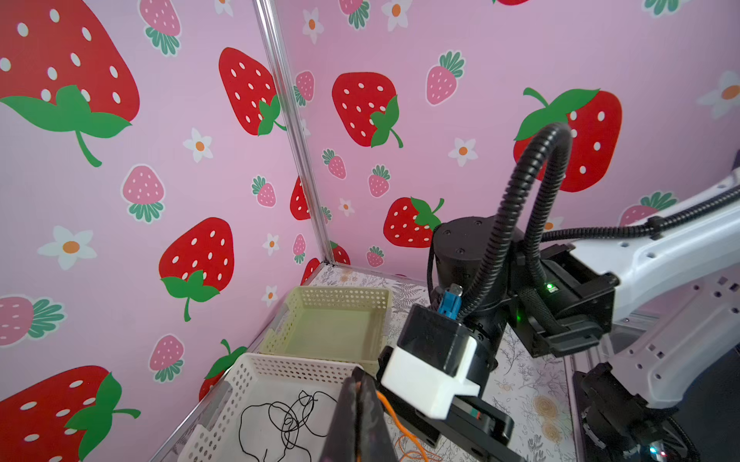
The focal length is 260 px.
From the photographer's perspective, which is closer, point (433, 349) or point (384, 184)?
point (433, 349)

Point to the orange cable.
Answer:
[394,416]

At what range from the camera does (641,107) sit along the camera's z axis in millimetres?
435

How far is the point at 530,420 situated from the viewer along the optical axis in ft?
1.564

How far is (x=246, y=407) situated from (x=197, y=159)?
20.48 inches

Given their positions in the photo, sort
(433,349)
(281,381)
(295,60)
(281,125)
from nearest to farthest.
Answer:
(433,349), (281,381), (295,60), (281,125)

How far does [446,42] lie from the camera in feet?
1.657

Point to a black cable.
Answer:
[288, 420]

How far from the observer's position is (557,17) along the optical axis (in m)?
0.423

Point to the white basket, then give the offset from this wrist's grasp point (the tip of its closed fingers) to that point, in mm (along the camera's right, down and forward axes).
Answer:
(281, 365), offset (-174, 209, 487)

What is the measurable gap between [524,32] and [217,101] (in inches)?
24.36

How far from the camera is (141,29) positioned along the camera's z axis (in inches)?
17.54

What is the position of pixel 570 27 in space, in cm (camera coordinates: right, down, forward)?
(34.6, -32.9, 42.2)

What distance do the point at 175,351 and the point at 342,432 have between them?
660 millimetres

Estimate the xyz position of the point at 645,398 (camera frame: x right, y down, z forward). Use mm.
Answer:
(379, 191, 339)

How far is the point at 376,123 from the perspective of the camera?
0.656 m

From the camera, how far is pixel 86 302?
0.431m

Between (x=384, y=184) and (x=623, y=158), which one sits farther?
(x=384, y=184)

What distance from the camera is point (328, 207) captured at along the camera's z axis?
89.1cm

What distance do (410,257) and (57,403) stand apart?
0.806 meters
